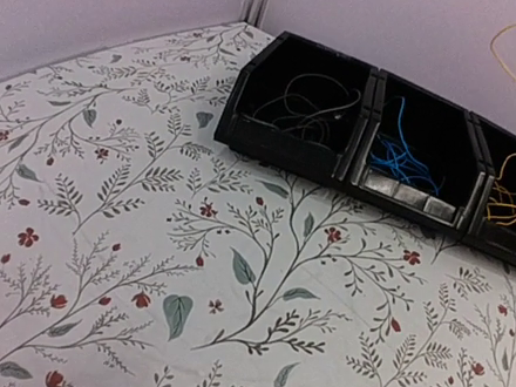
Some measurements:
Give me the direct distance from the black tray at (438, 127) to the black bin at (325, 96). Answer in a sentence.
That's roughly 14.2 cm.
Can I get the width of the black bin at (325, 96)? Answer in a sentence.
It measures about 11.9 cm.
